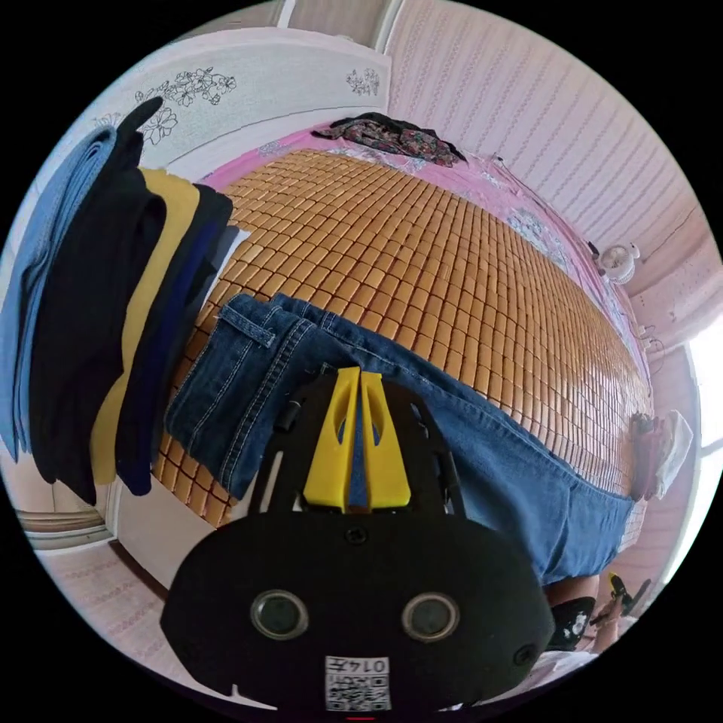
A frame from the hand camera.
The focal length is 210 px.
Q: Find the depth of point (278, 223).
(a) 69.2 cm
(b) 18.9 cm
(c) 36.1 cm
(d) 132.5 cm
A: (c)
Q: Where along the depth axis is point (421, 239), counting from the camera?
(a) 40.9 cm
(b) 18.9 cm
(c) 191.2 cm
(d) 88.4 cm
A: (a)
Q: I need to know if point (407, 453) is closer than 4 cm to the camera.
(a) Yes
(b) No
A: (b)
